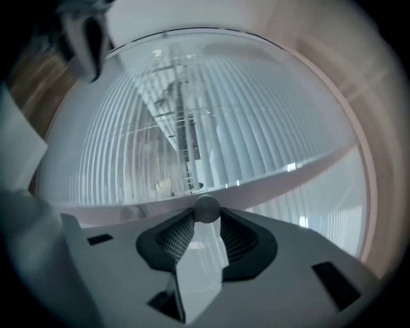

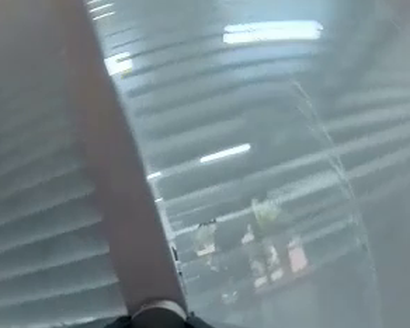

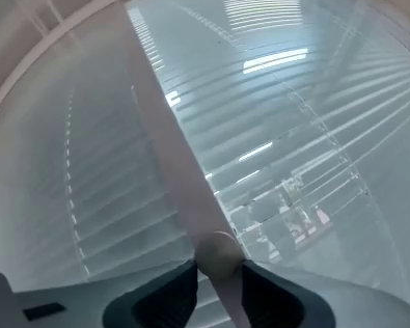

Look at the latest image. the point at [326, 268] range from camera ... 0.104 metres.
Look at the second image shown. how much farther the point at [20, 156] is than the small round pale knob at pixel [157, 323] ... 0.057 metres.
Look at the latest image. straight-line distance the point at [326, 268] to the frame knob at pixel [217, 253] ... 0.112 metres.
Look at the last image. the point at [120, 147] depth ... 0.197 metres.
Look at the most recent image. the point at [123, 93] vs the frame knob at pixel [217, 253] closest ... The frame knob at pixel [217, 253].
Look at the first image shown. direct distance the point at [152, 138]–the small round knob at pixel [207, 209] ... 0.165 metres.
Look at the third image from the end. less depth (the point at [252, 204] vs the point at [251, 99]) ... The point at [252, 204].
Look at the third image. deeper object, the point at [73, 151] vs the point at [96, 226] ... The point at [73, 151].
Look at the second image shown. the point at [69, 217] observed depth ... 0.131 metres.
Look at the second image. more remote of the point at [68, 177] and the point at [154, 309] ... The point at [68, 177].
